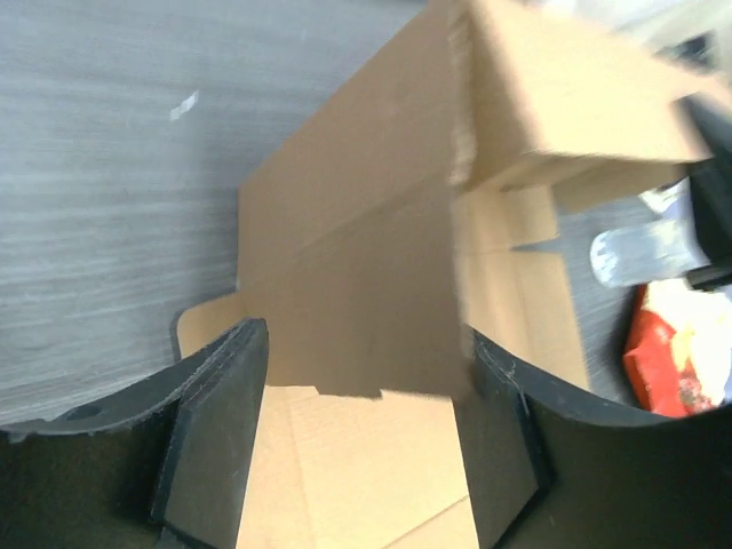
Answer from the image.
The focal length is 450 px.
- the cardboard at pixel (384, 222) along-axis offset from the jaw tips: 2.7 centimetres
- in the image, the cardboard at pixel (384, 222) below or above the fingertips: above
